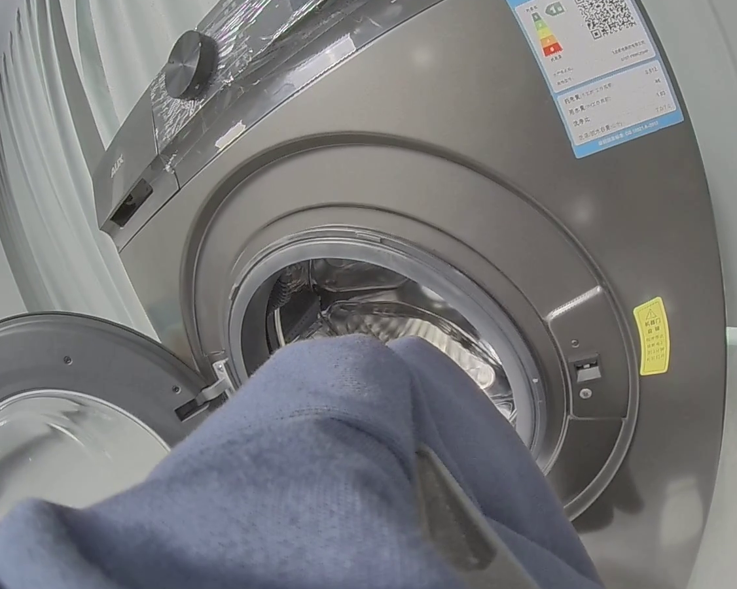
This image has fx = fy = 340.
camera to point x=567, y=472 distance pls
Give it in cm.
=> About 24.6 centimeters.
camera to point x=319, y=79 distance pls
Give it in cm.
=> About 19.7 centimeters.
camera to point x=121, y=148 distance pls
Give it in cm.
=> About 32.0 centimeters.
